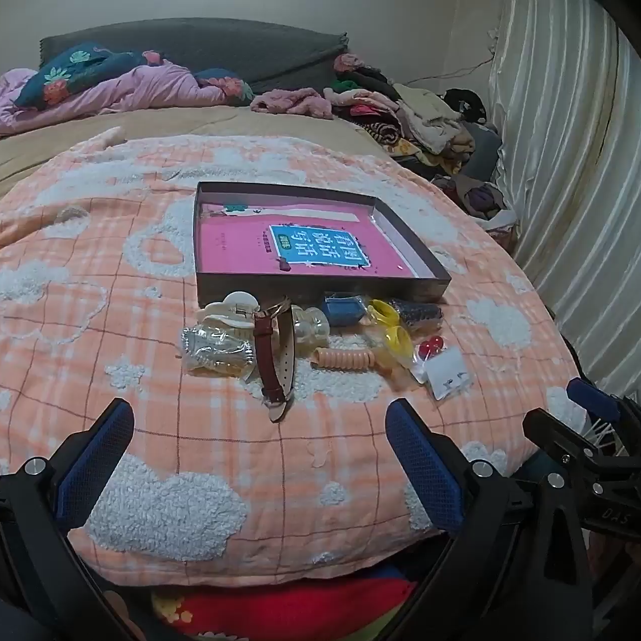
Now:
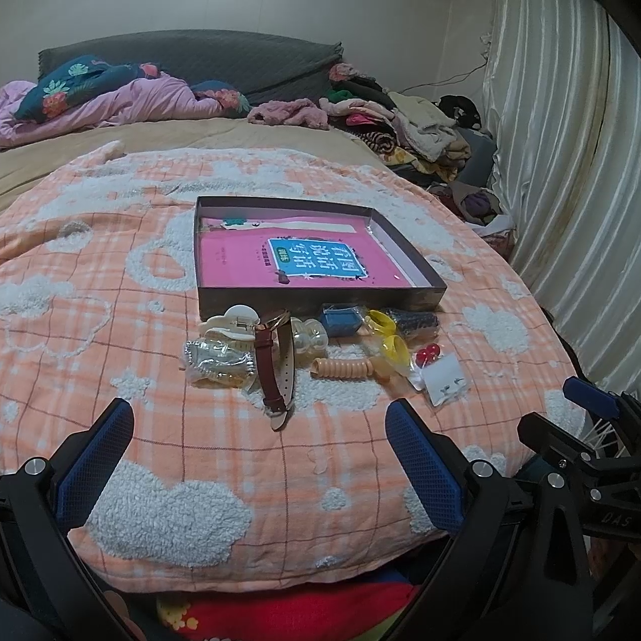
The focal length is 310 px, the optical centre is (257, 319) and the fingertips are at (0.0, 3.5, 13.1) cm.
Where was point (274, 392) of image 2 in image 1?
[273, 382]
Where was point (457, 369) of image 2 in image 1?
[460, 362]
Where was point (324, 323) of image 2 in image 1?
[325, 312]
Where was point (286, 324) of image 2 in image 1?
[286, 312]
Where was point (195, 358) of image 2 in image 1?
[192, 345]
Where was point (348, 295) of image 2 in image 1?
[350, 284]
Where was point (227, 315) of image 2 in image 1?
[226, 302]
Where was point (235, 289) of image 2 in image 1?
[234, 275]
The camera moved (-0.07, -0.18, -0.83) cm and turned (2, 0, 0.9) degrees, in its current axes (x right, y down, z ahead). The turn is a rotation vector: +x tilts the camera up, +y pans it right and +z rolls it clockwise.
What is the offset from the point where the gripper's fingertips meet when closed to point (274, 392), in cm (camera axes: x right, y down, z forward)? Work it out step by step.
Same point in image 1: (273, 382)
Lens distortion: small
With the camera's turn undone = (273, 382) rotated by (-2, 0, -0.9) degrees = (274, 393)
Shift in y = 393 − 392 = 1 px, too small to triangulate
Estimated depth ≈ 23.8 cm
Right of the camera = (x − centre x) × depth ÷ focal length = (274 − 257) × 23.8 ÷ 310 = 1.3 cm
Down from the camera = (y − centre y) × depth ÷ focal length = (392 − 319) × 23.8 ÷ 310 = 5.6 cm
Offset = (right, down, depth) − fingertips = (1.3, 5.6, 23.8) − (0.0, 3.5, 13.1) = (1.3, 2.1, 10.7) cm
Between the fingers? no
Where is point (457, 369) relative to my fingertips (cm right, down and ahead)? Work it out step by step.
Same point in image 1: (460, 362)
Lens distortion: too large to triangulate
Estimated depth ≈ 27.9 cm
Right of the camera ≈ 21.5 cm
Down from the camera ≈ 5.4 cm
Offset = (right, down, depth) − fingertips = (21.5, 5.4, 27.9) − (0.0, 3.5, 13.1) = (21.5, 1.9, 14.8) cm
Between the fingers? no
